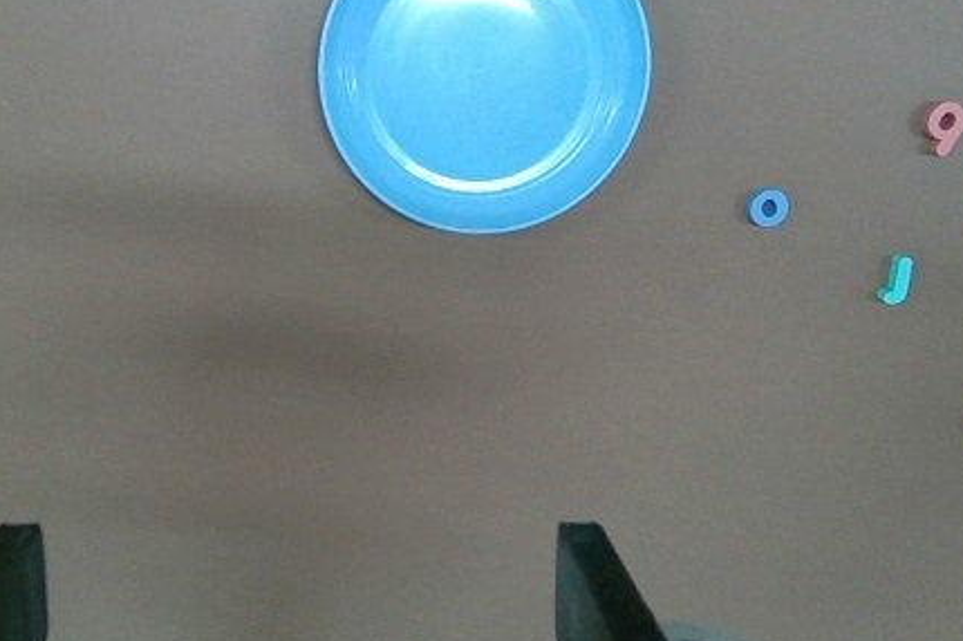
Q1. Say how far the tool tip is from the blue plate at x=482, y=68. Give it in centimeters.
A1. about 40.4 cm

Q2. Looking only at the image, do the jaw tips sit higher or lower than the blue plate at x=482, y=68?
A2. lower

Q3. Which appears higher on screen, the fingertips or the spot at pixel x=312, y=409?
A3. the spot at pixel x=312, y=409

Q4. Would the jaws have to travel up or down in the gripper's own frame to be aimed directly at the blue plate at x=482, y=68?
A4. up

